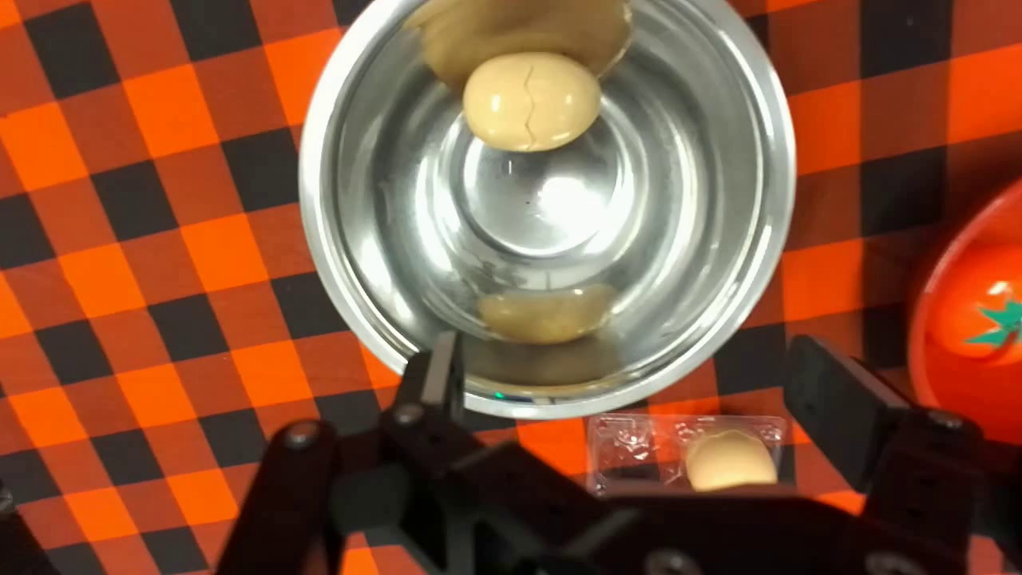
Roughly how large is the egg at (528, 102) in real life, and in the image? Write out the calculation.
Real span ≈ 6.4 cm
Edge pixels: (462, 102), (601, 102)
Apparent span = 601 − 462 = 139 px
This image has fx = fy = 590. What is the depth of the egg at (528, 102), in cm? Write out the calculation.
Distance from the camera = focal length × real span ÷ apparent span = 590 × 6.4 ÷ 139 = 27.2 cm
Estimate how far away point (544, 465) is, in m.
0.094
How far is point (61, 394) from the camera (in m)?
0.383
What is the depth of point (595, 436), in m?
0.358
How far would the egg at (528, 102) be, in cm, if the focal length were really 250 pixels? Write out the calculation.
Distance from the camera = focal length × real span ÷ apparent span = 250 × 6.4 ÷ 139 = 11.5 cm
